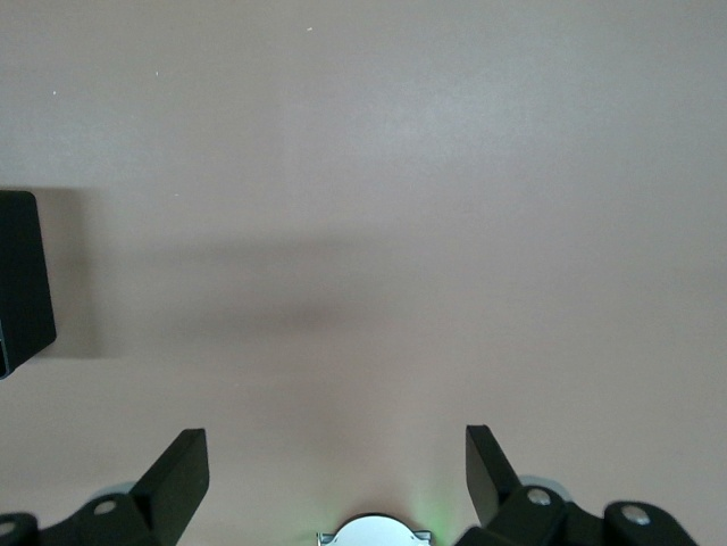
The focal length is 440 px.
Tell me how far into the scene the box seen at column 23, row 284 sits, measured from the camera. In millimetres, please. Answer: It's roughly 582mm from the lens.
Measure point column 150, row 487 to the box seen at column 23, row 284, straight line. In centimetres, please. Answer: Around 61.9cm, point to point.
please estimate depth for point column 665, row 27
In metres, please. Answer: I'd estimate 0.546m.
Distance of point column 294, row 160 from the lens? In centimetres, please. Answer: It's about 59.5cm away.
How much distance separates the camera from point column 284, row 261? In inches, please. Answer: 24.7in from the camera.
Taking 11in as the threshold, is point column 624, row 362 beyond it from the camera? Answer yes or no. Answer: Yes.
